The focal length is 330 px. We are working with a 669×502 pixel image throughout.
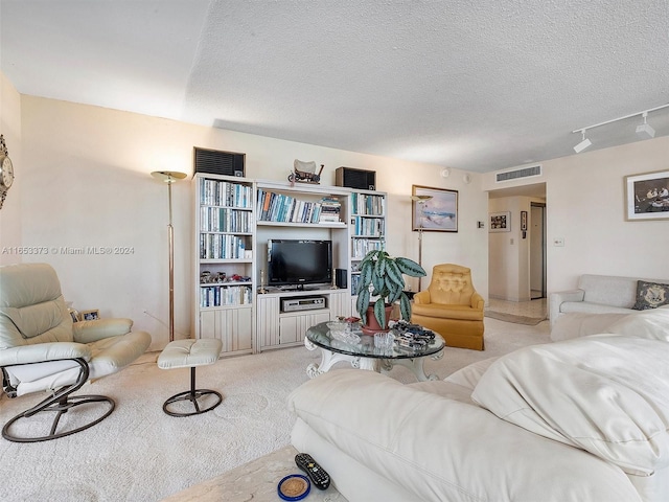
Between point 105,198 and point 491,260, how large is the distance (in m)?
7.05

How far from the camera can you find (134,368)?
299 centimetres

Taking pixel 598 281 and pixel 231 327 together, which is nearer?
pixel 231 327

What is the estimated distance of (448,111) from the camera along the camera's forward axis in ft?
10.6

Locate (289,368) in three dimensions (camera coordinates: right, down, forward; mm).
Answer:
(-411, 1062, 3000)

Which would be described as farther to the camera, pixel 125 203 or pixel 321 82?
pixel 125 203

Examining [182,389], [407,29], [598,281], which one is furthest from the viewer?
[598,281]

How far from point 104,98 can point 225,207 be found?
1.40m

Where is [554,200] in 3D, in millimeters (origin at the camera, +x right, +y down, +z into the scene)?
(3240, -747, 4891)

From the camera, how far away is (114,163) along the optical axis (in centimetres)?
327

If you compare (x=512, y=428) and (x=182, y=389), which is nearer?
(x=512, y=428)

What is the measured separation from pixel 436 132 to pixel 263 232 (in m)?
2.31

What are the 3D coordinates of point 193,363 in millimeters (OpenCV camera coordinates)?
(-895, 715, 2113)

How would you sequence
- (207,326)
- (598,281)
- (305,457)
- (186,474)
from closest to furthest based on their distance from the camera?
(305,457) < (186,474) < (207,326) < (598,281)

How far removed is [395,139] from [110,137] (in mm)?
3063

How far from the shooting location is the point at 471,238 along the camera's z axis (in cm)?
578

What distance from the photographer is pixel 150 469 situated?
5.41 feet

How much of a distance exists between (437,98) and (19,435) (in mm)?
3798

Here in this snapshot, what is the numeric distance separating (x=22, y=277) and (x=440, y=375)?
3.10m

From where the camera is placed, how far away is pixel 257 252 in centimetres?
388

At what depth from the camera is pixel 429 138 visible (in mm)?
4031

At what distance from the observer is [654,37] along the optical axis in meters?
2.07

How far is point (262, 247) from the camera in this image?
3.92 metres
